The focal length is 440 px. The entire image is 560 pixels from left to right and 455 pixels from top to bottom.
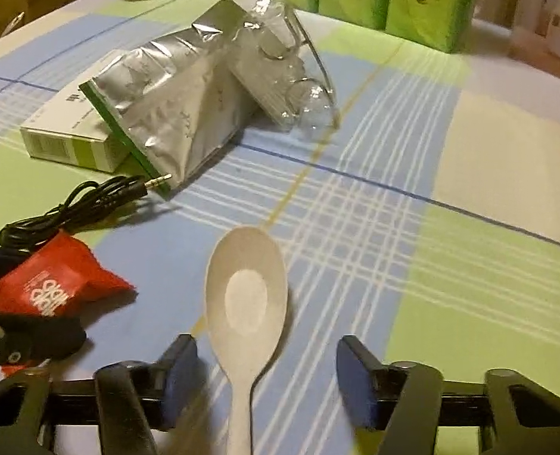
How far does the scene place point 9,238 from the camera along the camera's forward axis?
0.20 meters

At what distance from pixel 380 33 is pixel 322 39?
0.253 ft

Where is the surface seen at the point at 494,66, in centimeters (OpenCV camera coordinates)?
(23.1, -17.3, 41.7)

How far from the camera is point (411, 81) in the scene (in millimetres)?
365

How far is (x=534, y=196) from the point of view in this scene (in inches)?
10.31

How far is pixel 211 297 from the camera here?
0.598 feet

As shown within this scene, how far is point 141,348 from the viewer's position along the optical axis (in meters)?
0.17

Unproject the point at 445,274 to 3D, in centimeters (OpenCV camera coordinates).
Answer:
(8.2, 2.3, 21.0)

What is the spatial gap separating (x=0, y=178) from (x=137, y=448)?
25.0 cm

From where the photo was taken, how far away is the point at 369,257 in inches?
8.49

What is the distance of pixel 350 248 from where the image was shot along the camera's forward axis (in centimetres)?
22.0

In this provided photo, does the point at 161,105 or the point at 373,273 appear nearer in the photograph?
the point at 373,273

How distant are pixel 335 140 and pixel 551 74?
0.34 metres

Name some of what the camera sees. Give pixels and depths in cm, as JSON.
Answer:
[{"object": "spoon", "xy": [246, 296], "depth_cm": 18.1}]

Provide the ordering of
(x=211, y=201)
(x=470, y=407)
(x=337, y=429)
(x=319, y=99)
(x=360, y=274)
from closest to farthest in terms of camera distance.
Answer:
1. (x=470, y=407)
2. (x=337, y=429)
3. (x=360, y=274)
4. (x=211, y=201)
5. (x=319, y=99)

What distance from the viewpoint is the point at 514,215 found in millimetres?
247

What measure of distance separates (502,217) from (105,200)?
224 mm

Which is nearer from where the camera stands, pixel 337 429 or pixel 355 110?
pixel 337 429
